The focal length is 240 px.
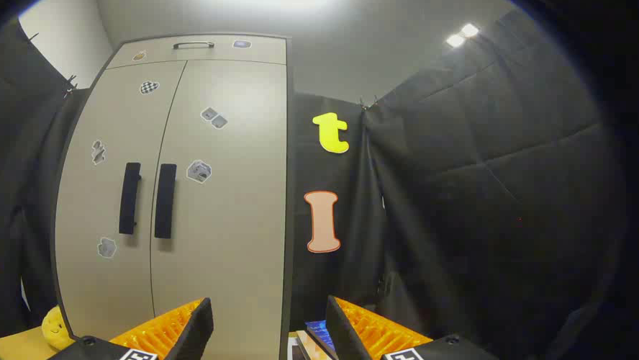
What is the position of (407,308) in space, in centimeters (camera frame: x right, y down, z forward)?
(33.8, 48.5, 65.7)

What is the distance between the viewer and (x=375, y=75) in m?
1.128

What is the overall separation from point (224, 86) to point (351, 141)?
0.700 metres

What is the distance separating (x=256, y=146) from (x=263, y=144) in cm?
1.4

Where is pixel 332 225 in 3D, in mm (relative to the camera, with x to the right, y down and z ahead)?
(56, 198, 898)

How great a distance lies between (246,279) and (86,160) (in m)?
0.441

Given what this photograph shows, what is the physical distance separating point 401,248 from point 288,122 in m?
0.616

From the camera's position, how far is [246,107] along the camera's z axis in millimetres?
430

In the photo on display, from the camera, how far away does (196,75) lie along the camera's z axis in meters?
0.426

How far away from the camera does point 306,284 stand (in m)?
0.801

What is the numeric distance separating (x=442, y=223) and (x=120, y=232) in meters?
0.783

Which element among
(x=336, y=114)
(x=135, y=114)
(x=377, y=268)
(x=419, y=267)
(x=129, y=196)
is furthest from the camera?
(x=336, y=114)

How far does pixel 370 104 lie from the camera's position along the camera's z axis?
114.2 centimetres

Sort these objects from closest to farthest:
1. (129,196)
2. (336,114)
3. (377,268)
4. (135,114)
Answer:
(129,196) < (135,114) < (377,268) < (336,114)

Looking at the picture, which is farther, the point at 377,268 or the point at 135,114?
the point at 377,268

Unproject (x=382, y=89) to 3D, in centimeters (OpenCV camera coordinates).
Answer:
(35.0, -53.7, 111.3)

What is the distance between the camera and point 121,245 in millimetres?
287

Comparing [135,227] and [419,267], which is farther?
[419,267]

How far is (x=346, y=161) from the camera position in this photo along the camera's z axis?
3.304 ft

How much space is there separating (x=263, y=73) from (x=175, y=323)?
1.769ft

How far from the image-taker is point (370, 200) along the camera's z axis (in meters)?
0.931

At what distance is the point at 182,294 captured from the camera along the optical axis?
0.300 metres

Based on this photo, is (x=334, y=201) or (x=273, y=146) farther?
(x=334, y=201)
